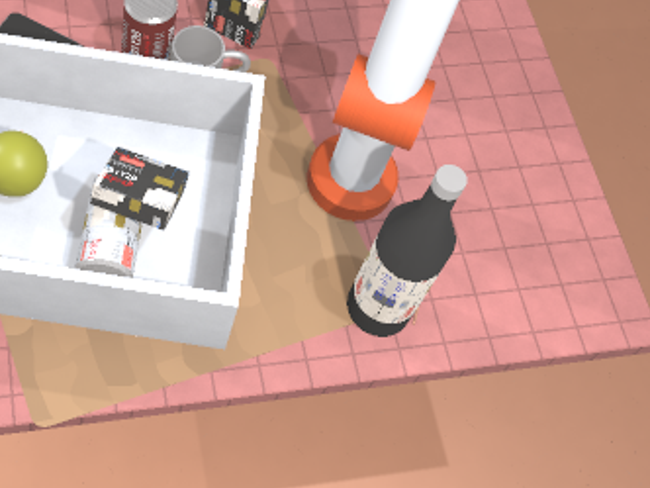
- distance between the box at <139, 189> and the bottle at <406, 257> (feet): 1.0
- the can at <149, 20> depth (feet): 4.3
- lens-to-box at <139, 189> distance (feet): 4.0
- point <239, 420> camera range (feet): 6.8
- straight-line distance the can at <149, 20> to point <2, 30> (feet): 0.7
- depth to the bottle at <406, 257> (feet): 3.8
